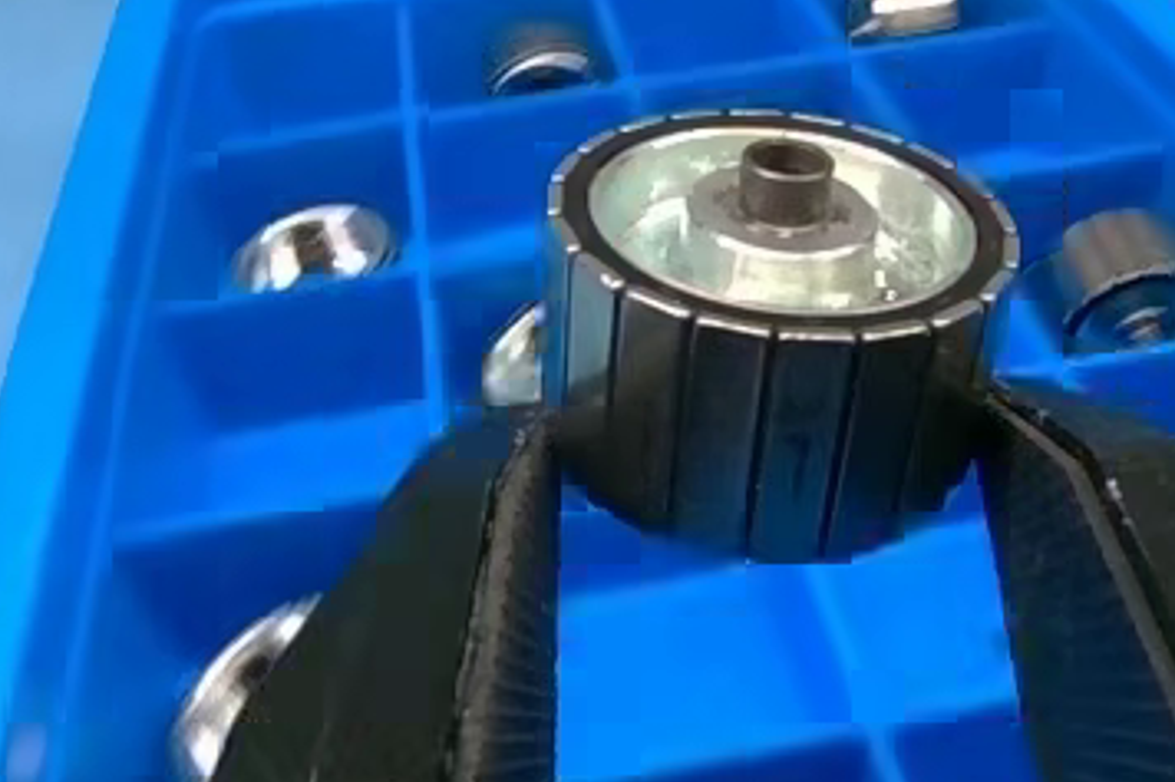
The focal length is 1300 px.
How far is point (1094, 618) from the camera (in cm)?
7.3
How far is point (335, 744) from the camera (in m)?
0.06
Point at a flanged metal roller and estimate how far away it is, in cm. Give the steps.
Location: (777, 288)
Edge pixels: (548, 277), (968, 382)
Apparent size = √((968 − 548)² + (382 − 277)²) = 433 px
Actual size ≈ 3.1 cm
Depth = focal length × actual size / apparent size = 1300 × 3.1 / 433 = 9.3 cm
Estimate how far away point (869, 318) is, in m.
0.09
